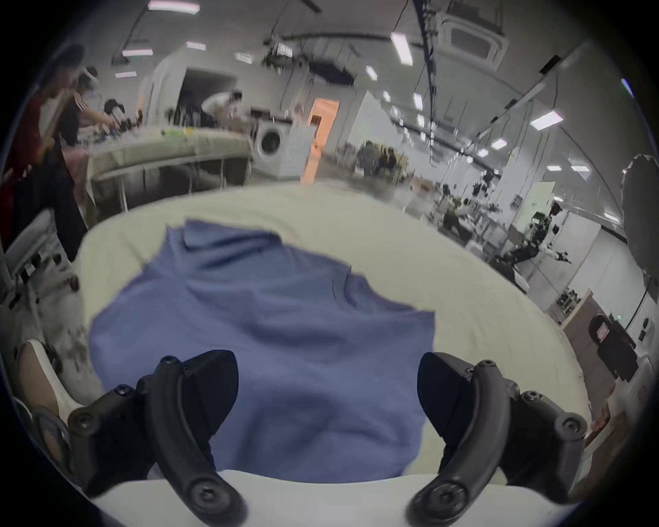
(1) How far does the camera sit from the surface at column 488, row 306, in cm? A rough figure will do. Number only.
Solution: 43
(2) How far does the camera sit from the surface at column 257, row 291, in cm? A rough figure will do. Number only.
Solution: 22
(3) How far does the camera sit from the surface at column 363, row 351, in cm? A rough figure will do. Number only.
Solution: 21
